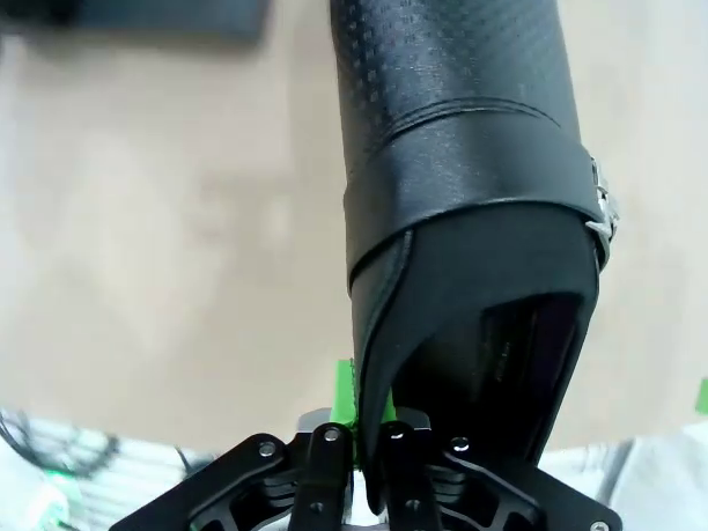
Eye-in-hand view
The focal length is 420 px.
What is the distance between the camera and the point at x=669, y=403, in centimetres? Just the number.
39.3
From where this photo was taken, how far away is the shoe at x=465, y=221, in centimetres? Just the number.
8.4
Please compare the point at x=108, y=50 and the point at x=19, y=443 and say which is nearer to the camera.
point at x=108, y=50
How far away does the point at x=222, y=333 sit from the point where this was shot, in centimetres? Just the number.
31.2
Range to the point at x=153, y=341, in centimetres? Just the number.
30.6
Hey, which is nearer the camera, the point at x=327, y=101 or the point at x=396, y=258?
point at x=396, y=258
